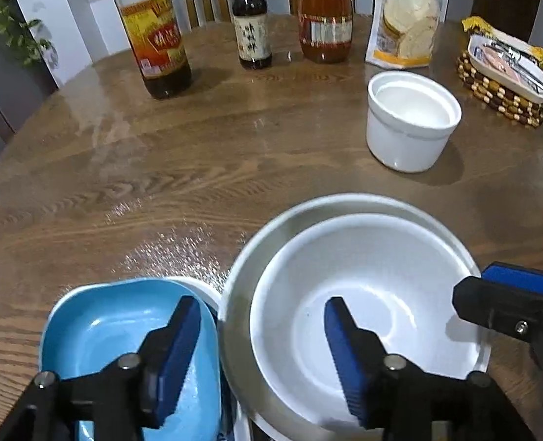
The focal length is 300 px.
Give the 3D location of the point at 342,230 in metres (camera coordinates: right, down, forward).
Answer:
(0.038, 0.005, 0.161)

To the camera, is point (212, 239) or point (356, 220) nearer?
point (356, 220)

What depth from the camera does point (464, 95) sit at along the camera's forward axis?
32.7cm

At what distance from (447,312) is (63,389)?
17.4cm

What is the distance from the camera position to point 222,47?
16.84 inches

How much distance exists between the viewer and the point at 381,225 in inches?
6.17

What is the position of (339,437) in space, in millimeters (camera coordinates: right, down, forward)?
(31, 96, 106)

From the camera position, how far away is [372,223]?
0.158 m

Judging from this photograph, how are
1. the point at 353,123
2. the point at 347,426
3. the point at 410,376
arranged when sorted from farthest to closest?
the point at 353,123
the point at 347,426
the point at 410,376

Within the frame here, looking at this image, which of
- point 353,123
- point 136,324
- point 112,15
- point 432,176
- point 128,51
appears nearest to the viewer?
point 136,324

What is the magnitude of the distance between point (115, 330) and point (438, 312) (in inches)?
7.99

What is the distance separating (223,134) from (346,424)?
10.72 inches

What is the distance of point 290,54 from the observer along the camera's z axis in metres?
0.394

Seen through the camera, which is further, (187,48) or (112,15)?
(112,15)

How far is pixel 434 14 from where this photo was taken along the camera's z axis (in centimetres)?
29.1

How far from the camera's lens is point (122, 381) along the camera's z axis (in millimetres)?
64

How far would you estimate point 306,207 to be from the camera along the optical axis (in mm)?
166

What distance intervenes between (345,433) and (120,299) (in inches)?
6.19

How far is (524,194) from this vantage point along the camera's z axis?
0.231 m

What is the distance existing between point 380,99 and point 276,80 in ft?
0.516

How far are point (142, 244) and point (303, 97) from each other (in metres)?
0.236

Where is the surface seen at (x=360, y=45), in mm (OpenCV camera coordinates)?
(142, -280, 408)

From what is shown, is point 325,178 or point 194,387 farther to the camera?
point 325,178
